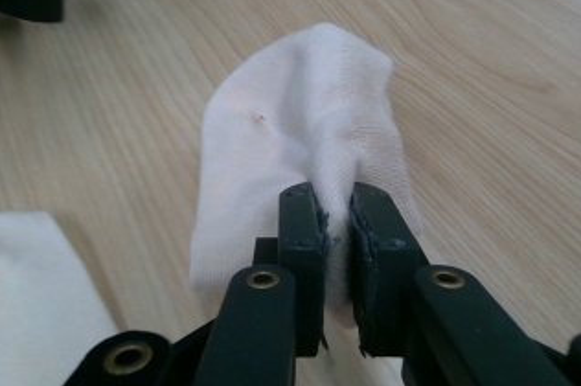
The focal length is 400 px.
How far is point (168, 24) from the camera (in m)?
0.213
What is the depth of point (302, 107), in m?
0.101
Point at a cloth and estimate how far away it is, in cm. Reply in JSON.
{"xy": [298, 125], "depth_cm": 10.1}
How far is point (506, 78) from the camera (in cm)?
16.8
